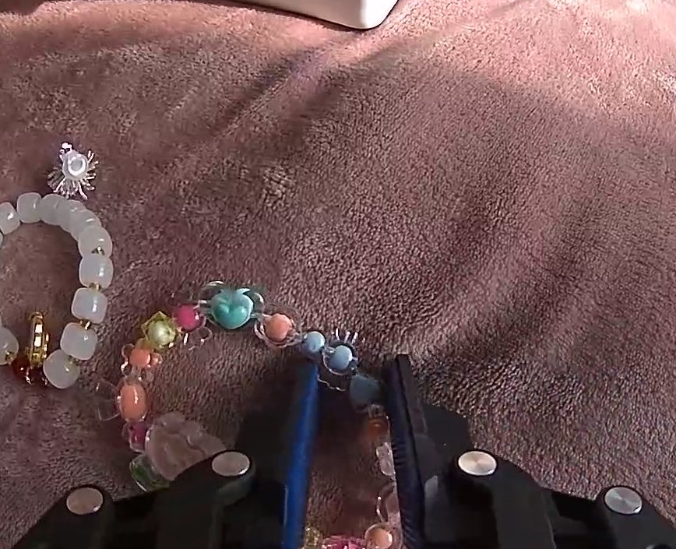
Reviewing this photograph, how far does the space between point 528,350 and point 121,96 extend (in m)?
0.166

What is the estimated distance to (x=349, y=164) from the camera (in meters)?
0.142

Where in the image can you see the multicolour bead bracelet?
[232,311]

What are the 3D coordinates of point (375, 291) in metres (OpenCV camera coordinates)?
(0.010, 0.004, 0.125)

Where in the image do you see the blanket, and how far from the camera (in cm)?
[590, 216], 13.4 cm

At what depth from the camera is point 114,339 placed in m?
0.120

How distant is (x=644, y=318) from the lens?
120 mm

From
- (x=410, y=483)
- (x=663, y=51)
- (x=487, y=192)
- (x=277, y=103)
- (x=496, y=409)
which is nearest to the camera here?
(x=410, y=483)

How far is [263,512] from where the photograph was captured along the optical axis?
2.77 inches

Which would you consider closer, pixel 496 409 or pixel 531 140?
pixel 496 409

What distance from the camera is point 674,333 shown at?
11.8 centimetres

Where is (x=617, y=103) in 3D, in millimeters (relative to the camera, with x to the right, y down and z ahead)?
(111, -67, 159)

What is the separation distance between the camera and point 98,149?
15.1cm

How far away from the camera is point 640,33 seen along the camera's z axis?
0.185 meters

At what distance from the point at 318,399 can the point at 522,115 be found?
0.116 metres

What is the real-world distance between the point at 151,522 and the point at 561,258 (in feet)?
0.400

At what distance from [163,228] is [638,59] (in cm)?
21.4

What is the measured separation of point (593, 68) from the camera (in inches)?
6.60

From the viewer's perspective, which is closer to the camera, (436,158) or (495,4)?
(436,158)

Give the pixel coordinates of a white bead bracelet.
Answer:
[33, 290]
